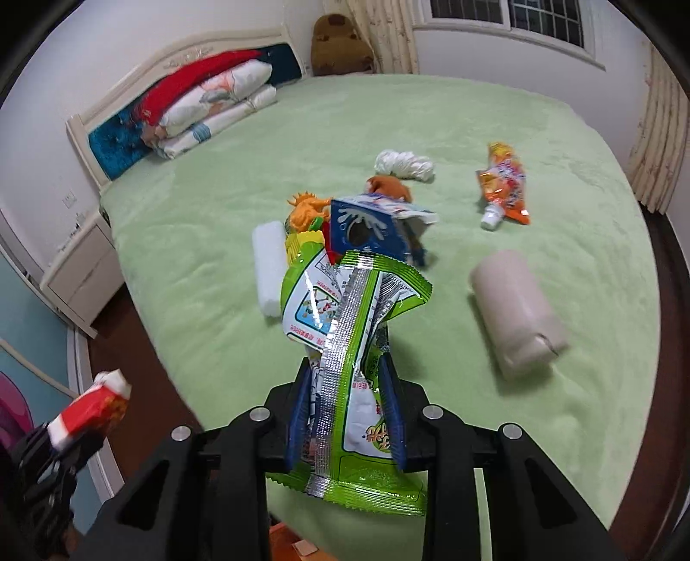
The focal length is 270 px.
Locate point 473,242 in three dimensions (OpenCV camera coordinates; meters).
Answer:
(0.117, -0.054, 0.224)

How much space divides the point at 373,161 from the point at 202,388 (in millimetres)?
377

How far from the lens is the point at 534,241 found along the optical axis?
8.37 inches

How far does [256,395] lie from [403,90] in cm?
109.3

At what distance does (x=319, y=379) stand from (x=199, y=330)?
0.580 ft

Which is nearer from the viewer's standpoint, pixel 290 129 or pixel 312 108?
pixel 290 129

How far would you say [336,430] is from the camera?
0.093 metres

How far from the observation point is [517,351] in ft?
0.403

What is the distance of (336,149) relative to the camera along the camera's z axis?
16.81 inches

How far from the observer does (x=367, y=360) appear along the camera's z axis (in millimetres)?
106

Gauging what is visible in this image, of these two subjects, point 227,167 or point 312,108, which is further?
point 312,108

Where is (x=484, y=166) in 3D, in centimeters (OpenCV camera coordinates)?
(20.4, -19.8, 31.9)

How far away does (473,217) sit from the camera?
24.9cm

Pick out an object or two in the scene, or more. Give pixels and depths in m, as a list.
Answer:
- green snack bag (351,345): 0.102 m
- orange toy (305,211): 0.257 m
- blue carton (369,231): 0.188 m
- beige jar (513,312): 0.131 m
- white wad (402,165): 0.304 m
- green bed (538,432): 0.121 m

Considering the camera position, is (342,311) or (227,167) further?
(227,167)

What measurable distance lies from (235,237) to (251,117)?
103.6 centimetres

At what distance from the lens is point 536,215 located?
0.235 meters

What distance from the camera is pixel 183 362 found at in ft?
0.677
